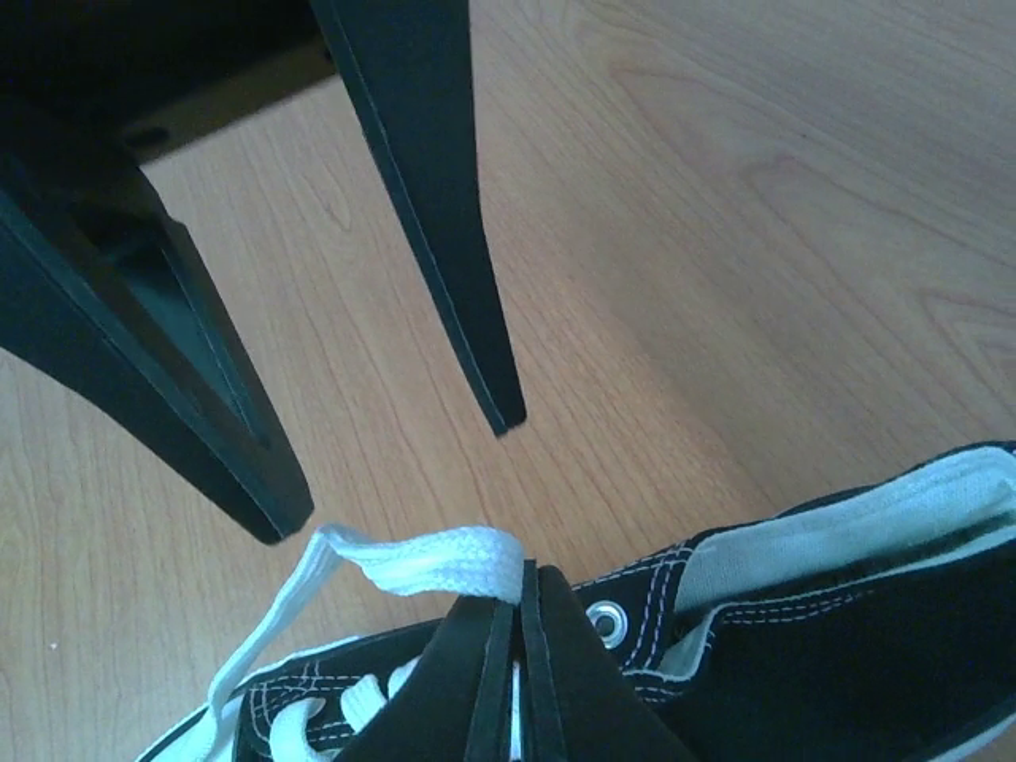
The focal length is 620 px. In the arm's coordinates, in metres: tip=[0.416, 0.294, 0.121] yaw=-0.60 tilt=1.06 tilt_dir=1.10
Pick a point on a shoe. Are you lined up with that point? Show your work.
Shoe: at (842, 627)
Spot straight below the gripper: (515, 600)
Offset right in the picture ~ 0.061 m
Offset up in the picture ~ 0.008 m, ignoring height (the point only appears below the landing spot because of the viewpoint)
Picture right, in the arm's axes = (cos(yaw), sin(yaw)) = (cos(-0.60), sin(-0.60)) = (0.825, -0.565)
Picture up, in the arm's axes = (-sin(yaw), cos(yaw)) = (0.565, 0.825)
Move = offset right * picture right + offset up * picture up = 0.061 * (0.825, -0.565) + 0.008 * (0.565, 0.825) = (0.055, -0.028) m
Target = tip + move = (0.416, 0.294) + (0.055, -0.028) = (0.471, 0.266) m
Length of the move = sqrt(0.055**2 + (-0.028)**2) = 0.062 m
Lined up (within 0.02 m)? 0.062 >= 0.02, so no
